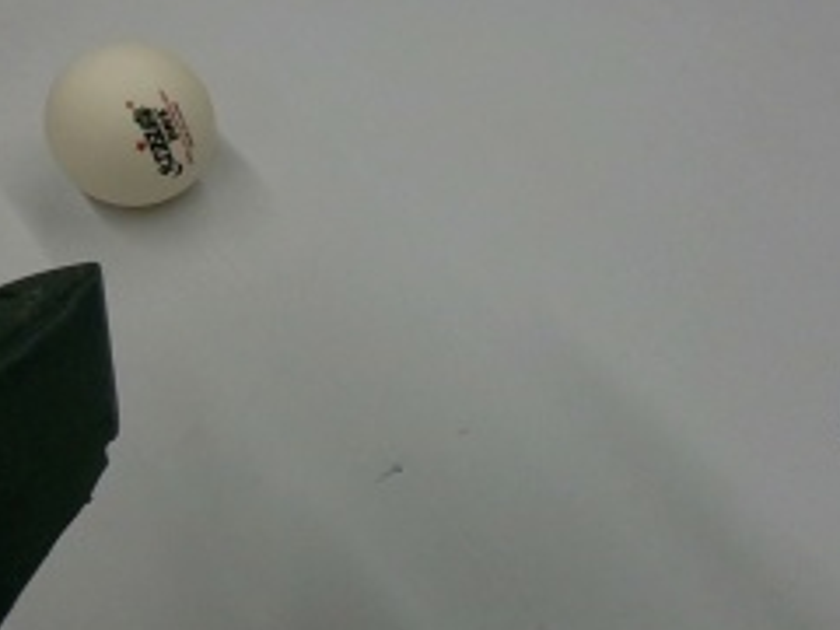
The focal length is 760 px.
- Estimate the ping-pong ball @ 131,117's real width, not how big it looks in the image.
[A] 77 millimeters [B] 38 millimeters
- B
